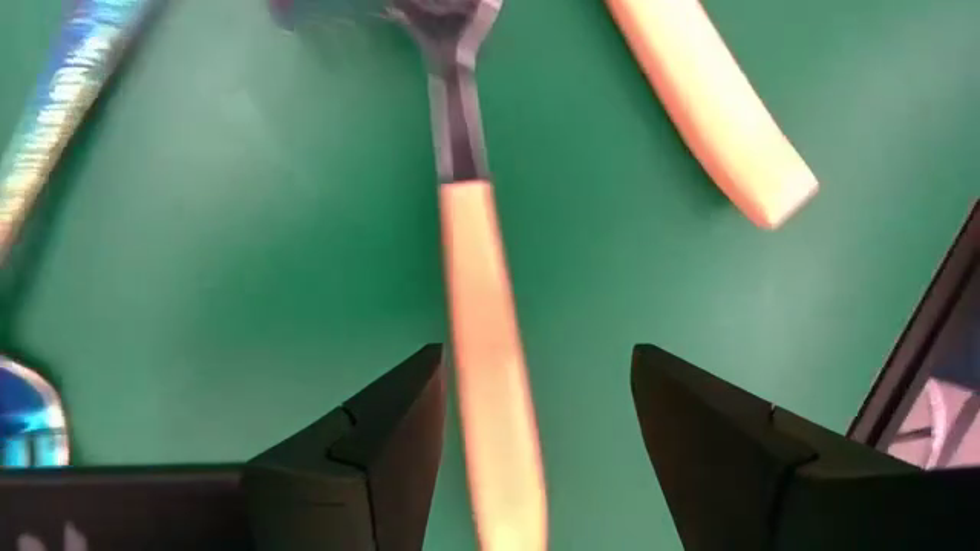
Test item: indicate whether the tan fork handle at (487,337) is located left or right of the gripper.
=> From what I can see, left.
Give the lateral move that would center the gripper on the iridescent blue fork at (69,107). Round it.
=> About 0.09 m to the left.
